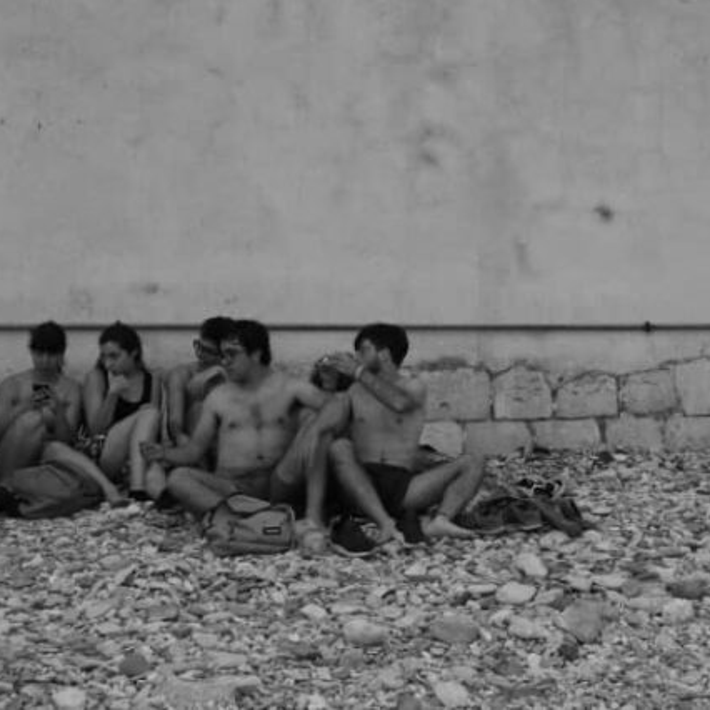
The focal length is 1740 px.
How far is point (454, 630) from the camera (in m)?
7.650
